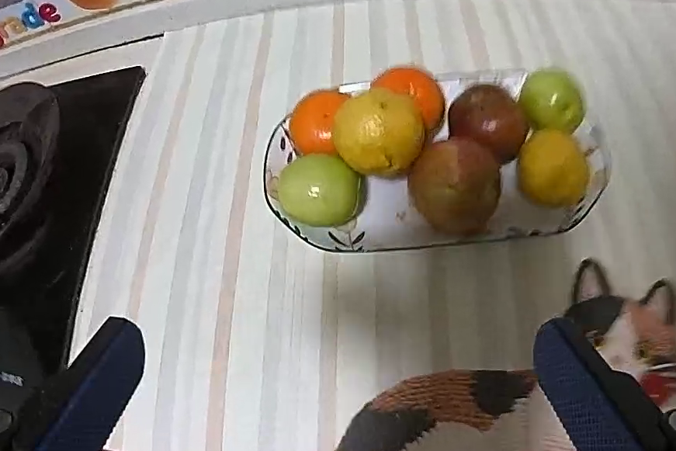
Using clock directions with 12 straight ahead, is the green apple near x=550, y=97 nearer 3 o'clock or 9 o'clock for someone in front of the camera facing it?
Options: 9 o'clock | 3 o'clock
9 o'clock
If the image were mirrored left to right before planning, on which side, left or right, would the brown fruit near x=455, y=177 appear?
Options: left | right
left
